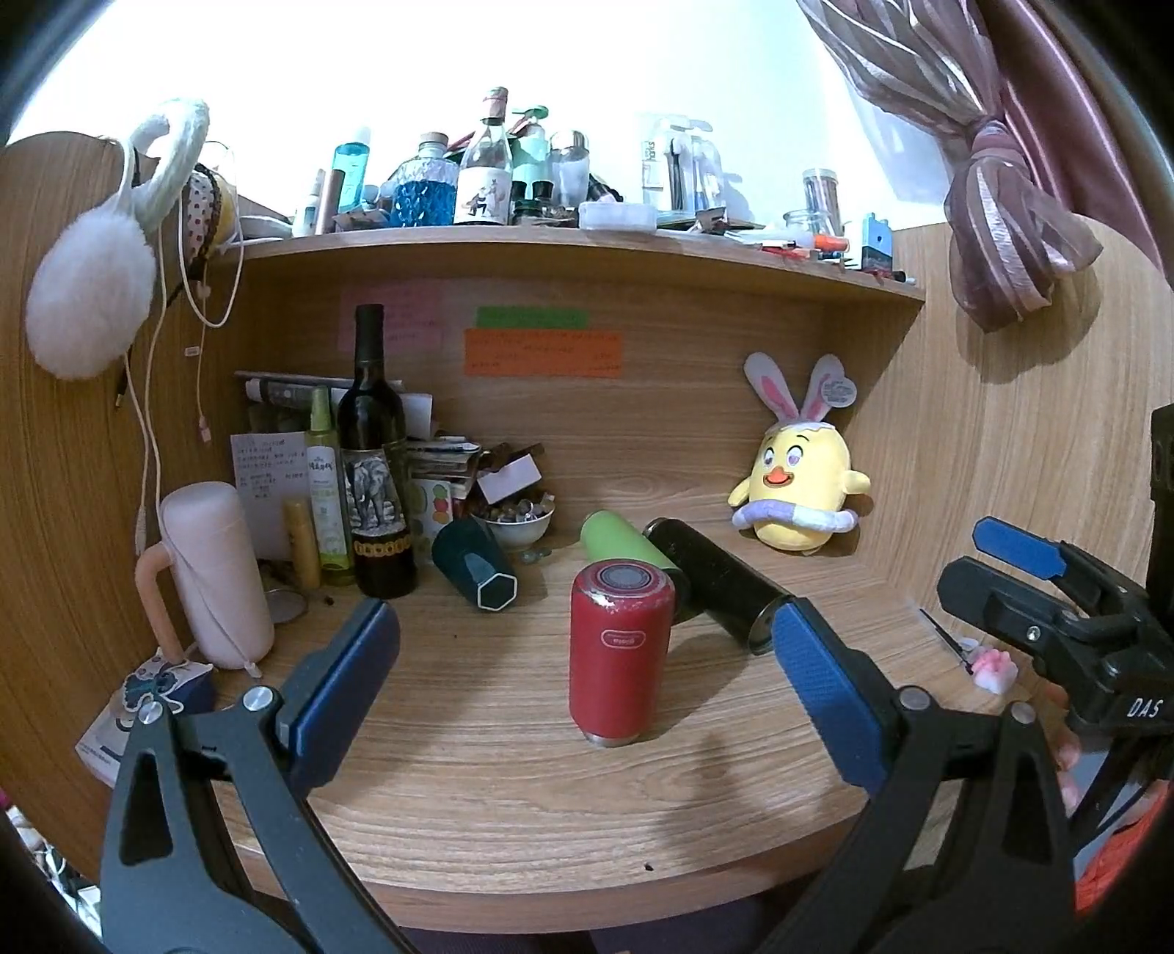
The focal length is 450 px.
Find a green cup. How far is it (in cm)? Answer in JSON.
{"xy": [467, 551], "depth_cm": 43.4}
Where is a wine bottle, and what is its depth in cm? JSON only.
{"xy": [373, 435], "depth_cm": 39.1}
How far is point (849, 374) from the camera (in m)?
0.567
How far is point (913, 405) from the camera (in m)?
0.446
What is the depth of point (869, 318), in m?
0.508
